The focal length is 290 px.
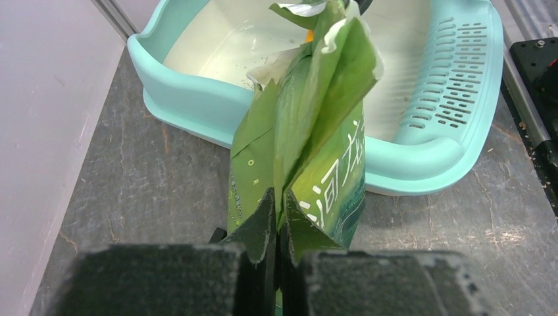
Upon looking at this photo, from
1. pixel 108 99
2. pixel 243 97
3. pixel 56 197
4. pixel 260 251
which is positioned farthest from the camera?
pixel 108 99

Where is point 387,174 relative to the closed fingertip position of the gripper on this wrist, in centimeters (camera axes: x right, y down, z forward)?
(11.0, -0.2, 14.7)

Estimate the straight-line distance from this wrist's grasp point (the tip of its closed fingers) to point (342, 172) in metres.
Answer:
0.06

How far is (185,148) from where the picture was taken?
0.48 metres

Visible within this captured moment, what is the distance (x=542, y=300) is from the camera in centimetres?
30.7

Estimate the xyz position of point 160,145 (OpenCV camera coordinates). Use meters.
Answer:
(-0.214, -0.022, 0.495)

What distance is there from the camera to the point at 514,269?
324mm

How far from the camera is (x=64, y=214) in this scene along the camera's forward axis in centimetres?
46.7

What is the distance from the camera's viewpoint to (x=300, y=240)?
82 millimetres

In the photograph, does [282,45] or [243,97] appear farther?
[282,45]

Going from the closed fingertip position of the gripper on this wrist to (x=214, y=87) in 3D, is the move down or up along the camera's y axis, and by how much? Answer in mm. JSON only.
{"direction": "up", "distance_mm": 97}

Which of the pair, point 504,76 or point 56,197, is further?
point 56,197

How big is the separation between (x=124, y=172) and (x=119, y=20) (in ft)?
1.22

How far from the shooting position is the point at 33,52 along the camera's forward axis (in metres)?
0.45

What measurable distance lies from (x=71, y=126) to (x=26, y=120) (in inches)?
2.94

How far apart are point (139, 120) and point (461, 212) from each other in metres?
0.55

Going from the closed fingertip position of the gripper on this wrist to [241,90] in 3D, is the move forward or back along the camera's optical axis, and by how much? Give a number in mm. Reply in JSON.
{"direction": "forward", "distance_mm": 159}

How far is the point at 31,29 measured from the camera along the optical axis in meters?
0.45

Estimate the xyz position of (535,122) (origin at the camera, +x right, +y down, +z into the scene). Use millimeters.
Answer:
(352, -51, 392)

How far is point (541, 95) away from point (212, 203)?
498mm

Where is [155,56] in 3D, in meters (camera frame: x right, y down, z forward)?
(-0.190, -0.151, 0.419)

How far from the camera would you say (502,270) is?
1.067 feet

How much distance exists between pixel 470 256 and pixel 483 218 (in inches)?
2.05

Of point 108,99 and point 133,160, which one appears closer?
point 133,160

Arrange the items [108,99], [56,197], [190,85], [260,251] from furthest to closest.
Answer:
[108,99]
[56,197]
[190,85]
[260,251]

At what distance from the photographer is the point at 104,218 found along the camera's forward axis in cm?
45.1

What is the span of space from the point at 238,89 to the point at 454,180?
0.24m
